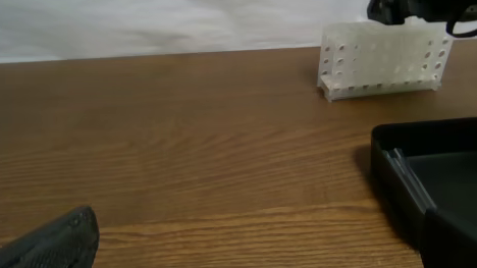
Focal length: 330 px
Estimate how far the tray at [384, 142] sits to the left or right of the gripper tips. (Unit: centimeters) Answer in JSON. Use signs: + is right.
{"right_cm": 12}
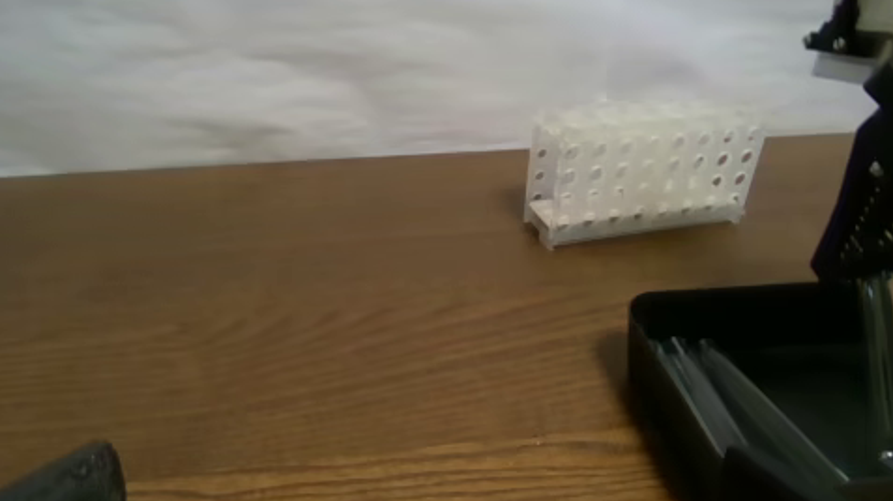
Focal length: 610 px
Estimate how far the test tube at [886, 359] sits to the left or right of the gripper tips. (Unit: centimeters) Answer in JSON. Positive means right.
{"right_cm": 22}
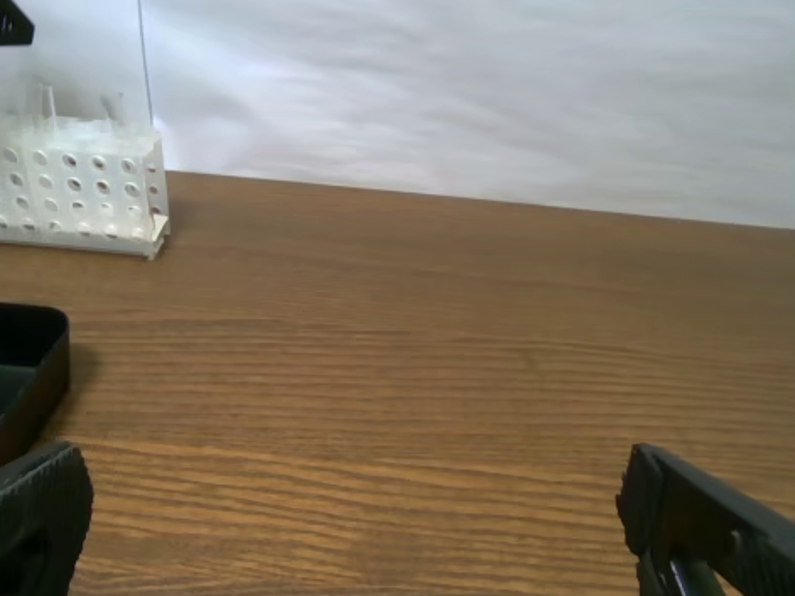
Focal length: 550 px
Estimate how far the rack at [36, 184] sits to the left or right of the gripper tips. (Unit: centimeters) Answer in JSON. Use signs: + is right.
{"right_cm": -25}
